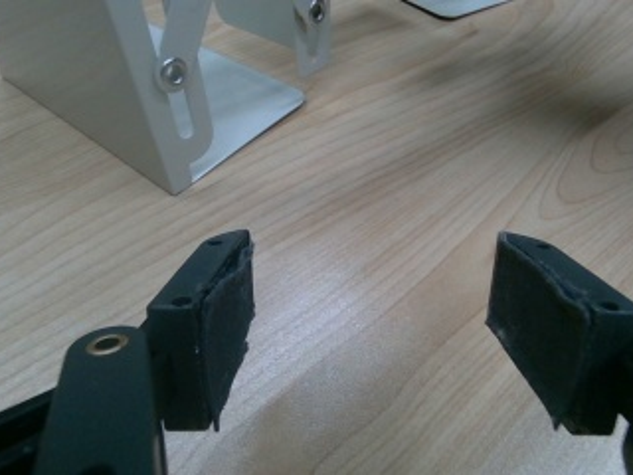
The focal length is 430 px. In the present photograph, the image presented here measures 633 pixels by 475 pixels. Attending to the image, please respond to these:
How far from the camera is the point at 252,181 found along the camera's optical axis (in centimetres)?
17.7

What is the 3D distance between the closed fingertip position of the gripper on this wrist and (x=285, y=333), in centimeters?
3.7

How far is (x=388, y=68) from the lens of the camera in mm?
239

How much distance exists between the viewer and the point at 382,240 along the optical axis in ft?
0.516

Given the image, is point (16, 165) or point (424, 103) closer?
point (16, 165)

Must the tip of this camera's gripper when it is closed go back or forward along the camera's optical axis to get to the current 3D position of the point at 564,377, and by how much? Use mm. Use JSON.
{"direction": "back", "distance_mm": 44}

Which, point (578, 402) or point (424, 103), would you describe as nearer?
point (578, 402)

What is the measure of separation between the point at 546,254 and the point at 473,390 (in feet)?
0.184

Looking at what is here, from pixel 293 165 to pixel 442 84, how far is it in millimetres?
103

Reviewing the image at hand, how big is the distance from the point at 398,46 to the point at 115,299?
0.211m

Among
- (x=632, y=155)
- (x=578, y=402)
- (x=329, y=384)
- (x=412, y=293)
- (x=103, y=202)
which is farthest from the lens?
(x=632, y=155)

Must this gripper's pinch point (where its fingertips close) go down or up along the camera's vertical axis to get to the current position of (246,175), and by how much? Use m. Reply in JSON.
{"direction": "up", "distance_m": 0.033}

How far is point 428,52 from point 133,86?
0.594 ft

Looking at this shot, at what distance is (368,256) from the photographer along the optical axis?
153 mm

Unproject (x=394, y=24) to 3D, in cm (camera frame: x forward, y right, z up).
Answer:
(27.5, 5.1, 13.7)

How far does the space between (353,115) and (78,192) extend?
12.5 centimetres

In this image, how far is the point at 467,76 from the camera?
0.235m

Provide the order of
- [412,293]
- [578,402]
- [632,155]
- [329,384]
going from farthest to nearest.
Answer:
1. [632,155]
2. [412,293]
3. [329,384]
4. [578,402]

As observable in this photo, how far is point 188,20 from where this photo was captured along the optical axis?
0.436 ft

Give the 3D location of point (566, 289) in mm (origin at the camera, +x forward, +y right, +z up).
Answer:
(71, 42, -9)

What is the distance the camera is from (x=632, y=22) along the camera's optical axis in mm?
286

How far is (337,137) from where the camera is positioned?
7.73 inches

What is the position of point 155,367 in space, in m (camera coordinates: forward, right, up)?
(0.069, -0.026, -0.021)

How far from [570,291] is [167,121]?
0.428ft

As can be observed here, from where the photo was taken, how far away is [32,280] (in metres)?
0.144

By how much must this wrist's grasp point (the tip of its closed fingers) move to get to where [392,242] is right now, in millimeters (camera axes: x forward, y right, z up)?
(44, 15, 6)
